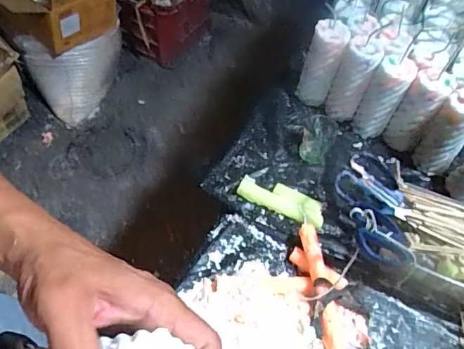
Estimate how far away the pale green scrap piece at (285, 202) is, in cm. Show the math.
Edges: (239, 183), (323, 219)
Physical size: about 12.9 cm
Size in the image = sqrt((323 - 239)^2 + (219 - 183)^2) = 91 px
Focal length: about 450 px
Depth = focal length * physical size / size in the image = 450 * 12.9 / 91 = 63.8 cm
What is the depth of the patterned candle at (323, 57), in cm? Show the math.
Edges: (336, 20), (310, 105)
Physical size: about 14.5 cm
Size in the image = sqrt((336 - 310)^2 + (105 - 20)^2) = 89 px
Depth = focal length * physical size / size in the image = 450 * 14.5 / 89 = 73.3 cm
